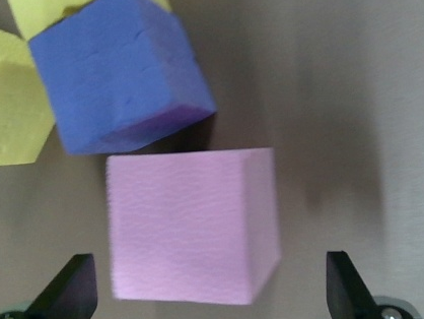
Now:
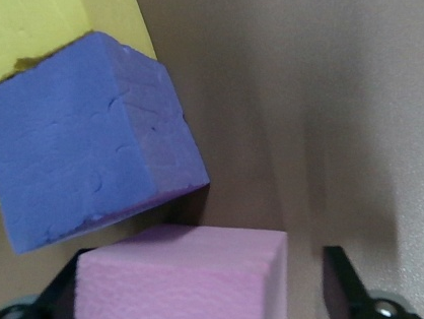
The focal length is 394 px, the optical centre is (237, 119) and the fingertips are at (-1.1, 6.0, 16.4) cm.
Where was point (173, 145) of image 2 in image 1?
[186, 76]
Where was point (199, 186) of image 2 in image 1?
[207, 113]
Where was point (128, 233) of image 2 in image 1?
[148, 152]
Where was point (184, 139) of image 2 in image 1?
[194, 75]
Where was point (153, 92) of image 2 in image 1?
[170, 35]
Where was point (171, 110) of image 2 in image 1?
[184, 51]
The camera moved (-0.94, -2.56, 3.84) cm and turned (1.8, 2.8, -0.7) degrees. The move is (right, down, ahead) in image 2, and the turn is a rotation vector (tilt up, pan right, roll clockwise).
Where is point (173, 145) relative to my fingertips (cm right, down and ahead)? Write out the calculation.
Same point in image 1: (186, 76)
Lens distortion: small
Without the rotation = (186, 76) rotated by (-1.8, -2.8, 0.7) degrees = (167, 87)
Parallax in y = 87 − 145 = -58 px
Pixels from centre = 87 − 119 = -32 px
Depth = (focal length × move down − pixels from centre × move ahead) / parallax = (394 × (-2.56) − (-32) × 3.84) / (-58) = (-1008.64 − (-122.88)) / (-58) = -885.76 / (-58) = 15.3 cm
Right of the camera = (x − centre x) × depth / focal length = (173 − 237) × 15.3 / 394 = -2.5 cm
Down from the camera = (y − centre y) × depth / focal length = (145 − 119) × 15.3 / 394 = 1.0 cm
From the fingertips = (right, down, depth) − fingertips = (-2.5, 1.0, 15.3) − (-1.1, 6.0, 16.4) = (-1.4, -5.0, -1.1) cm
Would the fingertips close on that exact spot? no
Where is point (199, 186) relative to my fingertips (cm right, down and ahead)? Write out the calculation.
Same point in image 1: (207, 113)
Lens distortion: small
Without the rotation = (207, 113) rotated by (-1.8, -2.8, 0.7) degrees = (188, 125)
Parallax in y = 125 − 186 = -61 px
Pixels from centre = 125 − 119 = 6 px
Depth = (focal length × move down − pixels from centre × move ahead) / parallax = (394 × (-2.56) − 6 × 3.84) / (-61) = (-1008.64 − 23.04) / (-61) = -1031.68 / (-61) = 16.9 cm
Right of the camera = (x − centre x) × depth / focal length = (199 − 237) × 16.9 / 394 = -1.6 cm
Down from the camera = (y − centre y) × depth / focal length = (186 − 119) × 16.9 / 394 = 2.9 cm
From the fingertips = (right, down, depth) − fingertips = (-1.6, 2.9, 16.9) − (-1.1, 6.0, 16.4) = (-0.5, -3.1, 0.5) cm
Would the fingertips close on that exact spot? no
